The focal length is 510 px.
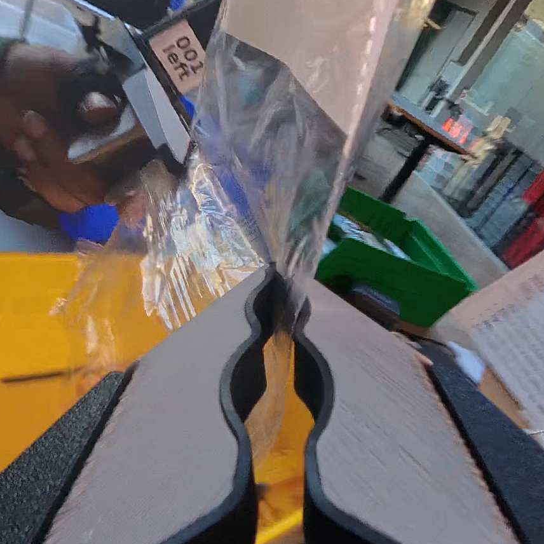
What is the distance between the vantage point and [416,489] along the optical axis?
0.070 metres

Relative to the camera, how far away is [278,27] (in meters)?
0.134

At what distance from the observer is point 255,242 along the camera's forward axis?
14.6 cm

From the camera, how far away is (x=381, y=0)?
0.103 meters

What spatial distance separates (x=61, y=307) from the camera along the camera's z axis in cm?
24.9

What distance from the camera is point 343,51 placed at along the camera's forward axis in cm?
11.4

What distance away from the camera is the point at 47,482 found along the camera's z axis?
0.236 ft
